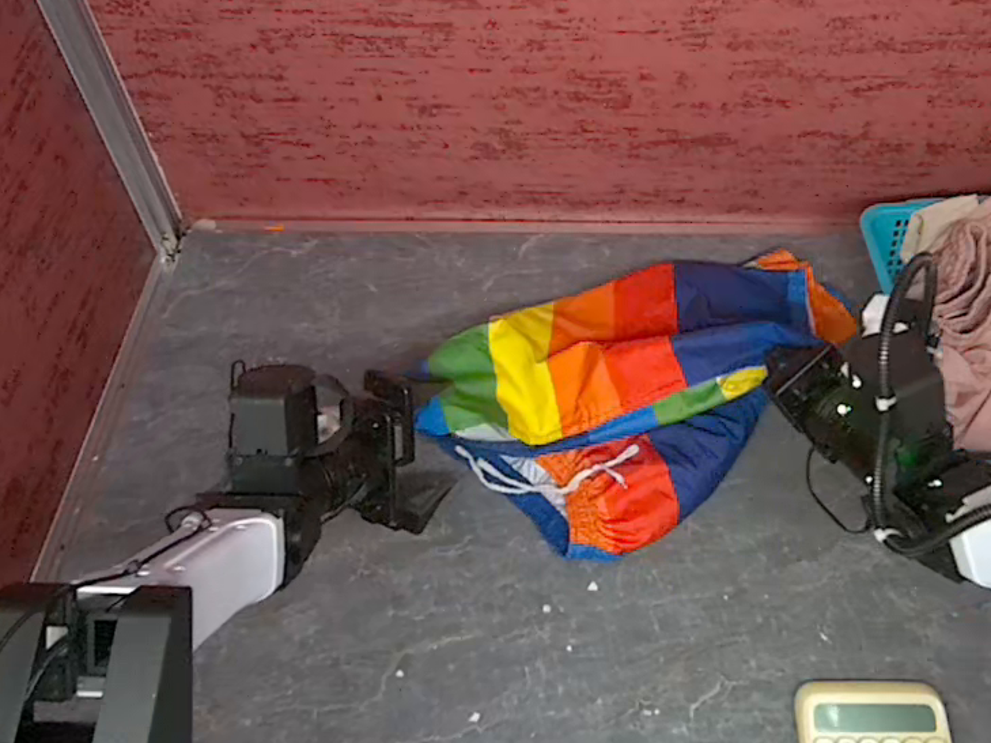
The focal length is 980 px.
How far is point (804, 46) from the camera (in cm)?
107.8
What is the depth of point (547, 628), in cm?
91.1
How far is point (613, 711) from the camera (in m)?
0.863
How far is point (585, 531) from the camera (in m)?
0.946
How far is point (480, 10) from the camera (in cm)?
103.3
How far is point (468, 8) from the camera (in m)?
1.030
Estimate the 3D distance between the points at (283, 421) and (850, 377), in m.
0.417
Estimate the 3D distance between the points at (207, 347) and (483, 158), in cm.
39.0
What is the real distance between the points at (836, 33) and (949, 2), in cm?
11.9
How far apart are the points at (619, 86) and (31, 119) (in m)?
0.610
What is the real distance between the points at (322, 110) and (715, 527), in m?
0.647
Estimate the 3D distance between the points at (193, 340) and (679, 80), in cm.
63.0
